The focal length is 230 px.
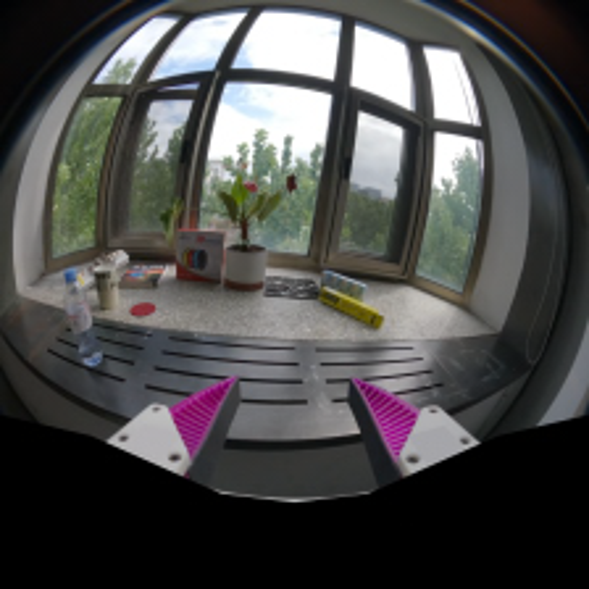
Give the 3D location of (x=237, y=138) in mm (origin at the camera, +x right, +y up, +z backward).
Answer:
(-304, 834, -996)

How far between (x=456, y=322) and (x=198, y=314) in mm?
1069

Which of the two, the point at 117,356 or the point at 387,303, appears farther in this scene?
the point at 387,303

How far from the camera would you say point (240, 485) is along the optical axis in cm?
69.3

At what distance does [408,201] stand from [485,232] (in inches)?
20.42

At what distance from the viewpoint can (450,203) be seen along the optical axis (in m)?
1.068

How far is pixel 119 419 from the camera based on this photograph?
0.269 m

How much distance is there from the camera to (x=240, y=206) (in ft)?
2.771

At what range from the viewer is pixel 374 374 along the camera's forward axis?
502 millimetres

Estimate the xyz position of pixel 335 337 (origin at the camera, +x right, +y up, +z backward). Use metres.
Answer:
(0.115, -0.125, -0.638)

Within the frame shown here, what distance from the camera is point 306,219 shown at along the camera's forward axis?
1224mm

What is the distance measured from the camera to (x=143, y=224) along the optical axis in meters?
1.057

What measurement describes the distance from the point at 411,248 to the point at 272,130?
42.36 inches

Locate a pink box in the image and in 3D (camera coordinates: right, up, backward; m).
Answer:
[201, 256], at (-0.377, 0.151, -0.867)

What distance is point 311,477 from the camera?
71.1 cm

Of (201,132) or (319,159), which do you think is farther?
(319,159)

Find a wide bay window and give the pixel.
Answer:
(290, 132)

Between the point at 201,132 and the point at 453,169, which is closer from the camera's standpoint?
the point at 201,132

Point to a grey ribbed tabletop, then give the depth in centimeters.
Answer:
[290,348], 56.9 centimeters

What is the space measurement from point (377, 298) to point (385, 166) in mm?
778

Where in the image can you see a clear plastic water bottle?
(80,314)
